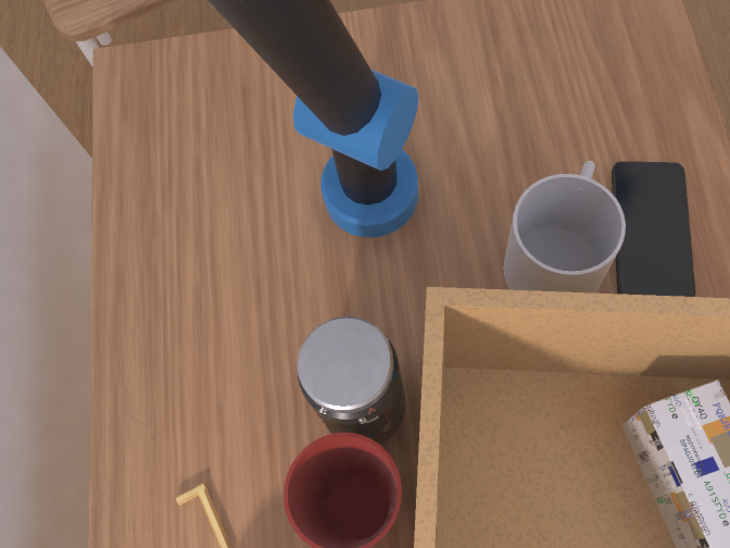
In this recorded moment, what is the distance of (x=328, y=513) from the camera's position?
657 mm

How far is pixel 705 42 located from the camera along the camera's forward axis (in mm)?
1718

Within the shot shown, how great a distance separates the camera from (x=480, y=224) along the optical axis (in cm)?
74.6

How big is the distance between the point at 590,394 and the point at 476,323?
167 mm

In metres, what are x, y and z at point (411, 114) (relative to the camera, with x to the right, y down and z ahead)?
(0.038, -0.129, 0.634)

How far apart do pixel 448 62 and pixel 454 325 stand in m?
0.35

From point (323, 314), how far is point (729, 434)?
0.35 metres

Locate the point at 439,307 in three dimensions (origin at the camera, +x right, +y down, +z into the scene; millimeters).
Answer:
(52, 23, 540)

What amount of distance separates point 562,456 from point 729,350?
0.16 m

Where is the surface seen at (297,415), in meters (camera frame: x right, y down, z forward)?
(-0.060, 0.125, 0.694)

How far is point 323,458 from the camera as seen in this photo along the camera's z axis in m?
0.60

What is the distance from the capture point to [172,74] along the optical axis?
33.13 inches

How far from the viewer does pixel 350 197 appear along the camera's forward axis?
2.378 feet

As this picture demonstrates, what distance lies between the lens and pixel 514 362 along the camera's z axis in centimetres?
66.5

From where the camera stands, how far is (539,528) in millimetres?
638

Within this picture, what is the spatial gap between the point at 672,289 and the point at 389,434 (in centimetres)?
28.7

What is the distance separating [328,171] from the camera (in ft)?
2.43
